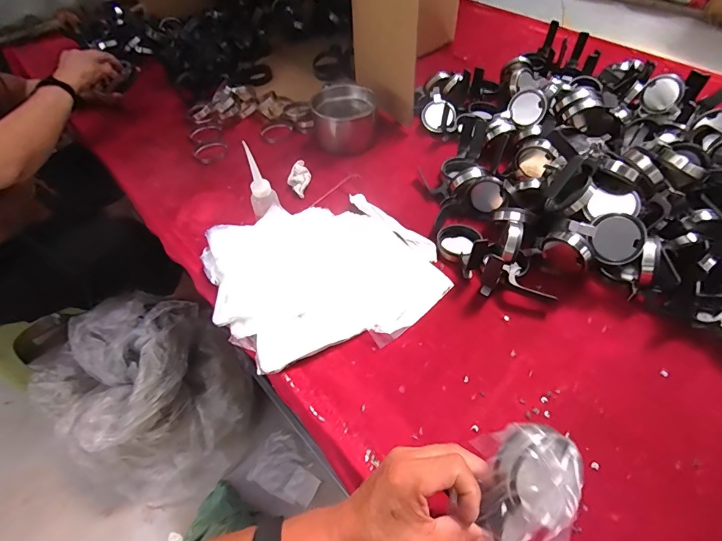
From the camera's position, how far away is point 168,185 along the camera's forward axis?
775mm

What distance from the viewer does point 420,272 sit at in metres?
0.612

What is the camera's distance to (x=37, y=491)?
1113mm

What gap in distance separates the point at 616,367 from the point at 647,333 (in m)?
0.079

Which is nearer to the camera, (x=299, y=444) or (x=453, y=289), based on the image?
(x=453, y=289)

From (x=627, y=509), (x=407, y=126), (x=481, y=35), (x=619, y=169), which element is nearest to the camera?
(x=627, y=509)

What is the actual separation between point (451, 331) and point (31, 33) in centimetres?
166.9

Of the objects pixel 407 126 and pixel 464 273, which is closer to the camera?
pixel 464 273

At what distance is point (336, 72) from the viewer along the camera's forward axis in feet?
3.434

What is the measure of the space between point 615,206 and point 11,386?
1784 mm

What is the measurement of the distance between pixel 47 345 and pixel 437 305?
5.034ft

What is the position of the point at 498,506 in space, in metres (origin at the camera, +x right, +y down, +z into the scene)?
(0.111, 0.190, 0.314)

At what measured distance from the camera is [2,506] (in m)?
1.081

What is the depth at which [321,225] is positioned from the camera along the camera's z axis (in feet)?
2.147

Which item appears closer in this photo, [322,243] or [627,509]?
[627,509]

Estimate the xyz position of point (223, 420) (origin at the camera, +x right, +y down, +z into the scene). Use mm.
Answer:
(-377, 411, 1068)

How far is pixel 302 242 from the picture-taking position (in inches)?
24.40

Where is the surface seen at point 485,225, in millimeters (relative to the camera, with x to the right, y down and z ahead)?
(216, -79, 677)

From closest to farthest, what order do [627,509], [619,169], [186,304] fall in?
[627,509]
[619,169]
[186,304]

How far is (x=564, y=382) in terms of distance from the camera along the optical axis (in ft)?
1.638

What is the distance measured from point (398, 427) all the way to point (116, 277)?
861 millimetres

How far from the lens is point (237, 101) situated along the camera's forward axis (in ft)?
3.017

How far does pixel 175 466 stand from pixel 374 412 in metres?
0.848
